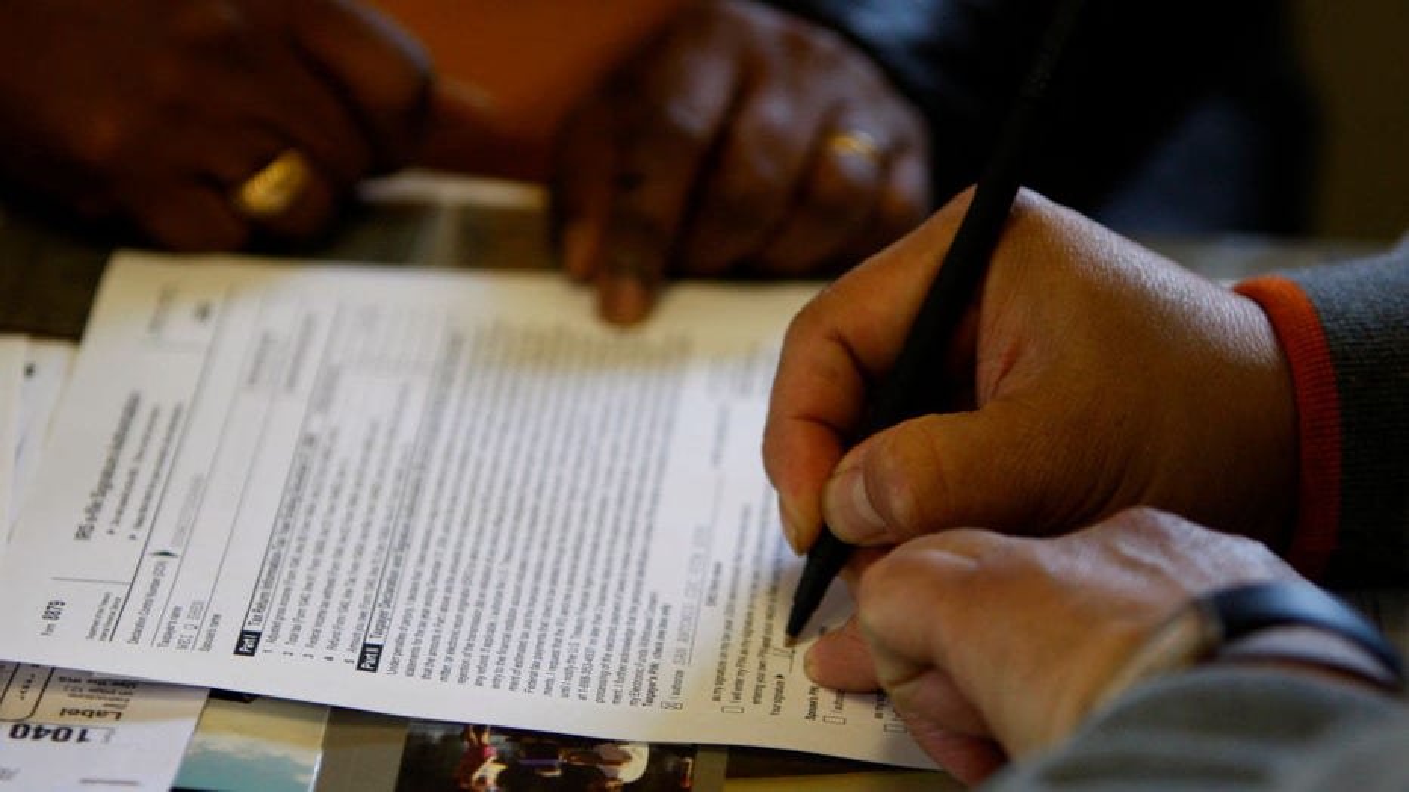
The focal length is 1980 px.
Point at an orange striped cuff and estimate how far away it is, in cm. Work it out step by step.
Pixel: (1309, 417)
Opposite edges: (1285, 278), (1322, 572)
Size in pixels = sqrt((1322 - 1285)^2 + (572 - 278)^2) = 296 px
Actual size: about 7.5 cm
Depth = focal length * actual size / size in pixels = 1980 * 7.5 / 296 = 50.2 cm
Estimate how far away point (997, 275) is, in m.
0.503
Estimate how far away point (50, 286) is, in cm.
60.6
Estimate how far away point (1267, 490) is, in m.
0.496
